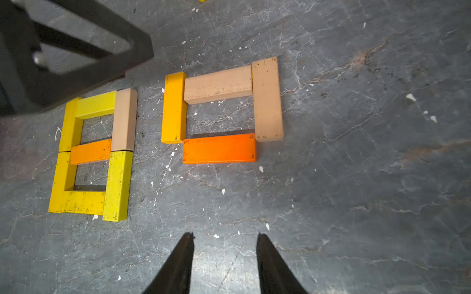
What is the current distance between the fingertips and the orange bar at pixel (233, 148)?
10.4 cm
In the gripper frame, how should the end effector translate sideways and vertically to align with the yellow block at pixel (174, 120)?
7.1 cm left / 2.0 cm up
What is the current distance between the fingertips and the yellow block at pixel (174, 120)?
16.2 cm
